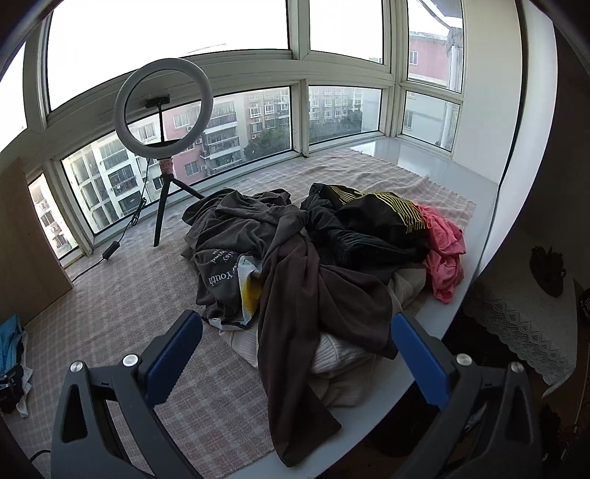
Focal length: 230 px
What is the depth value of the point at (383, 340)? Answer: 24.0 centimetres
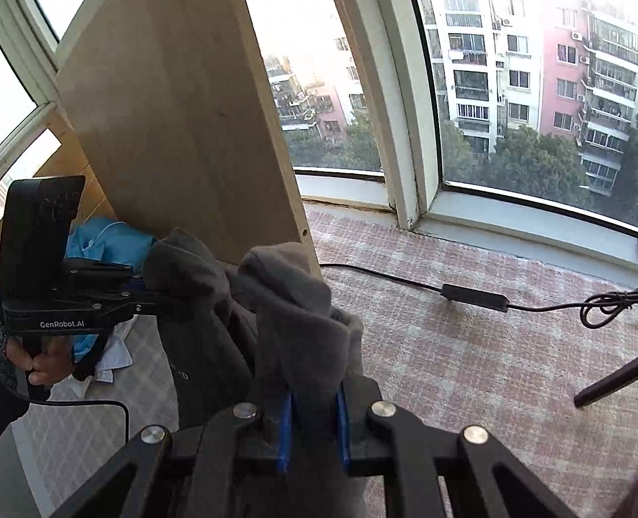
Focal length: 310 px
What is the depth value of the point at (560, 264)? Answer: 26.3 centimetres
